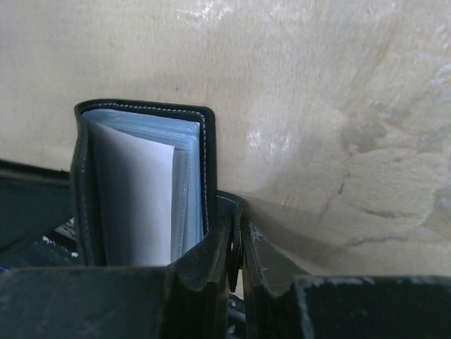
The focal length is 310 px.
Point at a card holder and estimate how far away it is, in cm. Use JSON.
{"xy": [143, 164], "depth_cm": 15.2}
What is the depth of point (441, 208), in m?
0.111
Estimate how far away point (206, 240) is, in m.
0.107
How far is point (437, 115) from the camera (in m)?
0.101
